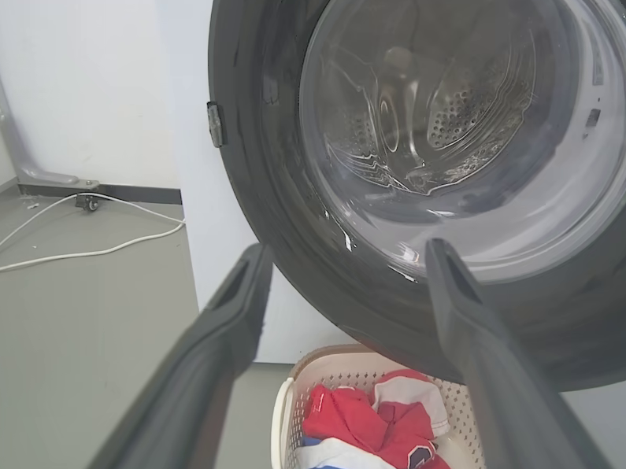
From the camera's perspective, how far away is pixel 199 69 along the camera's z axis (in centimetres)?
42.2

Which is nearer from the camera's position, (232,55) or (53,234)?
(232,55)

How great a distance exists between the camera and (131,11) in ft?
3.14

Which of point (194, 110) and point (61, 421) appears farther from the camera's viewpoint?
point (61, 421)

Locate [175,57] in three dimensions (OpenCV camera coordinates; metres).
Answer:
(-0.142, -0.185, 0.417)

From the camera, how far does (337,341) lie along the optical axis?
637mm

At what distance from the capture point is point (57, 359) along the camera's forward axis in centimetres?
74.4

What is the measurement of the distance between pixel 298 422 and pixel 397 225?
0.29 m

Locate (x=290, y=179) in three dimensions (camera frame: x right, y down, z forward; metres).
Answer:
(-0.026, -0.065, 0.464)

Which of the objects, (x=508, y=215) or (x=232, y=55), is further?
(x=508, y=215)

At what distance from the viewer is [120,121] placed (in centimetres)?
112.0

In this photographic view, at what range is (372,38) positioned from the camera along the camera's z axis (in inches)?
16.72

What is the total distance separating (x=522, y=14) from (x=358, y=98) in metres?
0.20

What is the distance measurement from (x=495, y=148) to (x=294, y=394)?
1.371ft

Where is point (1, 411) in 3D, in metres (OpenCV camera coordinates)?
(-0.487, 0.279, 0.655)

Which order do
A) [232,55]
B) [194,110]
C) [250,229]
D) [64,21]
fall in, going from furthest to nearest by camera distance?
[64,21] > [250,229] > [194,110] > [232,55]

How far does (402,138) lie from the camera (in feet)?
1.62

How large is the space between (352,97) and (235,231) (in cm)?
23.3

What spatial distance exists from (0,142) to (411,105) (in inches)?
45.62

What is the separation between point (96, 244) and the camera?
1.05 meters

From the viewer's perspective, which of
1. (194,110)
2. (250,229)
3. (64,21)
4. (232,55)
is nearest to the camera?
(232,55)

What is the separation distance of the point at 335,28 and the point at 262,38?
8.3cm

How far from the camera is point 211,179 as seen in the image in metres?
0.49
